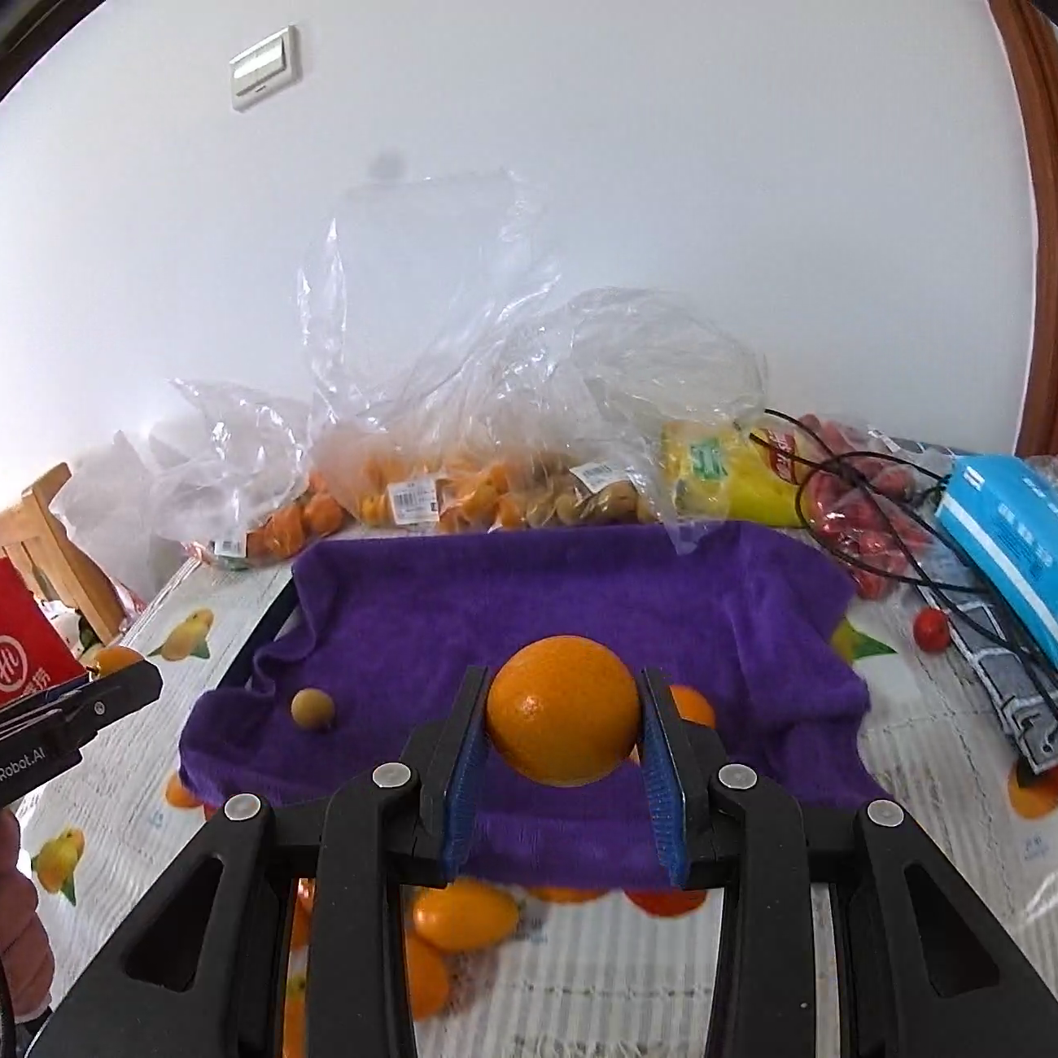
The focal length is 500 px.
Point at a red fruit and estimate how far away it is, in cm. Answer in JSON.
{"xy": [932, 633], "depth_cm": 23.8}
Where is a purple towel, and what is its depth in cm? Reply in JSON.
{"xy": [738, 618], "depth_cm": 27.4}
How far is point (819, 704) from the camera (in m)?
0.189
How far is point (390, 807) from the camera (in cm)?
6.8
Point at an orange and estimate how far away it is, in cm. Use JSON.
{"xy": [561, 703], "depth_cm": 9.6}
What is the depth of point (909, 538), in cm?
28.1
